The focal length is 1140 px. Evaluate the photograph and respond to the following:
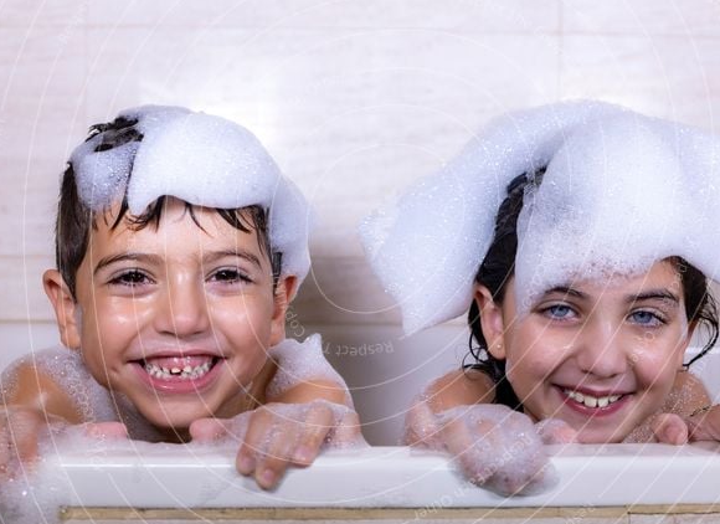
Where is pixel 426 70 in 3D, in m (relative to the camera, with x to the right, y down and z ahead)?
(0.06, -0.18, 1.08)

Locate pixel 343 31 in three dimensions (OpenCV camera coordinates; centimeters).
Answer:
(-2, -22, 106)

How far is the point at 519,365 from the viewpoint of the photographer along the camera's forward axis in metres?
0.87

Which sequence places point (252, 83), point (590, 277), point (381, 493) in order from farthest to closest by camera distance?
point (252, 83)
point (590, 277)
point (381, 493)

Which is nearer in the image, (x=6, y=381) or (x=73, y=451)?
(x=73, y=451)

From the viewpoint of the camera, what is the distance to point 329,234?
3.34 feet

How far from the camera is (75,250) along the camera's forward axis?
905 millimetres

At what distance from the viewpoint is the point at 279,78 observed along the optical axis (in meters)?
1.00

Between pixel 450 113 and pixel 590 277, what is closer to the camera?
pixel 590 277

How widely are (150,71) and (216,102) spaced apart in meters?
0.10

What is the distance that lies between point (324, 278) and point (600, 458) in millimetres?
393

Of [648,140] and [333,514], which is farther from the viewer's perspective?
[648,140]

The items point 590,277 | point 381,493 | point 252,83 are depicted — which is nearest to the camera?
point 381,493

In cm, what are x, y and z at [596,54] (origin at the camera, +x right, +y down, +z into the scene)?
(22, -19, 105)

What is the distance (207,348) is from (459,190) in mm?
250

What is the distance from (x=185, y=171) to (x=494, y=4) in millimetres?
379

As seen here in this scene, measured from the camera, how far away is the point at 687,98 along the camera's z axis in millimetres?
1037

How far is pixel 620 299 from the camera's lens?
2.73 ft

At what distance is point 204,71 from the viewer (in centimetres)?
100

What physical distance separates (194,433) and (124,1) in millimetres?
485

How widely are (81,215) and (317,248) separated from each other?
0.68ft

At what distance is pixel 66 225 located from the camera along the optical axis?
0.94 m

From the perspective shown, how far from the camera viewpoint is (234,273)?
0.85 metres
